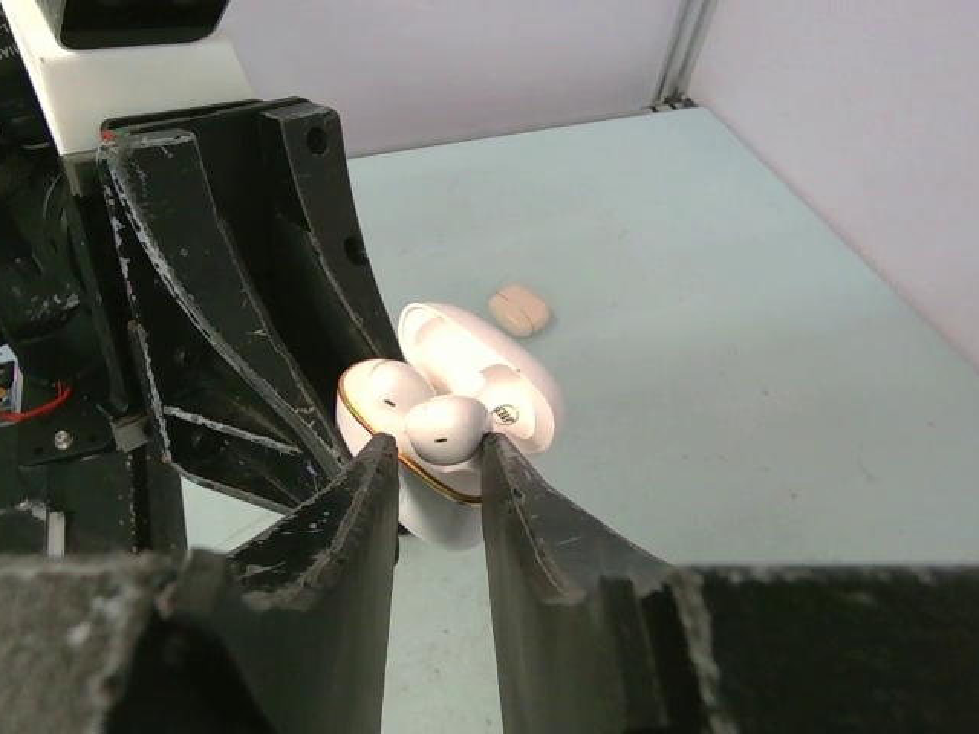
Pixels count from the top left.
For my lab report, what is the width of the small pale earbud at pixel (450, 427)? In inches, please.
0.7 in
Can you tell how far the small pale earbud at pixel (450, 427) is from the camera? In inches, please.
5.6 in
